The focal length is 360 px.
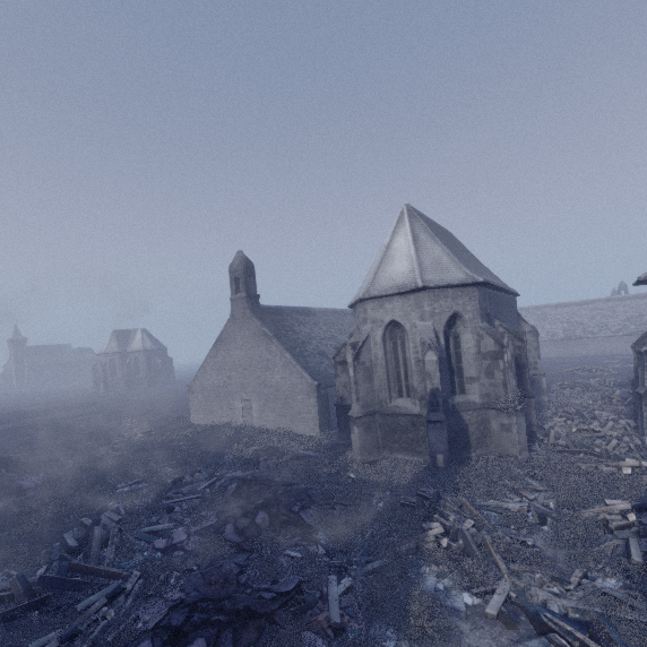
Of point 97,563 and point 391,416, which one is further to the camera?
point 391,416

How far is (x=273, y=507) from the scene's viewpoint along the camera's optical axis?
11435 millimetres

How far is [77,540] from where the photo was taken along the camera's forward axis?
34.9 ft

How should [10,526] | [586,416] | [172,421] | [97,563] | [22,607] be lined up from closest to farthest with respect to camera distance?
[22,607] → [97,563] → [10,526] → [586,416] → [172,421]

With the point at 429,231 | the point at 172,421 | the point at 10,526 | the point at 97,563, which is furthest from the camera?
the point at 172,421

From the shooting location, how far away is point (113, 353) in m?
68.5

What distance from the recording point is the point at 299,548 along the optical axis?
9.62m

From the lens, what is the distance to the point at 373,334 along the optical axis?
16.5 metres

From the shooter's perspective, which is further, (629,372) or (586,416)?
(629,372)

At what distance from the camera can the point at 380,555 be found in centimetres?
855

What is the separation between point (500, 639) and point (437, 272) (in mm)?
12647

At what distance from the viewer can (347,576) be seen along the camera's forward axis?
8.29 meters

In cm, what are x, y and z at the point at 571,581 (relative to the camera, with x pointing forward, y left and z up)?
(755, -522, -546)

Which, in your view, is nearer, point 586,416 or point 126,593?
point 126,593

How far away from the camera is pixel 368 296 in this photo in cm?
1657

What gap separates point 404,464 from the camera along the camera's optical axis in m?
15.1

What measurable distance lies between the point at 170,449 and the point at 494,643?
19113 millimetres

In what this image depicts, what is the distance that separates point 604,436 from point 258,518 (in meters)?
15.4

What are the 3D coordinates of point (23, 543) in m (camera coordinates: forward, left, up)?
(11.34, 9.90, -7.27)

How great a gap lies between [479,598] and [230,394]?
22.6m

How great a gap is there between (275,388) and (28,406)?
5357 centimetres

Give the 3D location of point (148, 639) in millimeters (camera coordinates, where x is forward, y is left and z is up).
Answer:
(6299, 3208, -5808)

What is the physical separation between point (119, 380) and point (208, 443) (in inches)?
2213
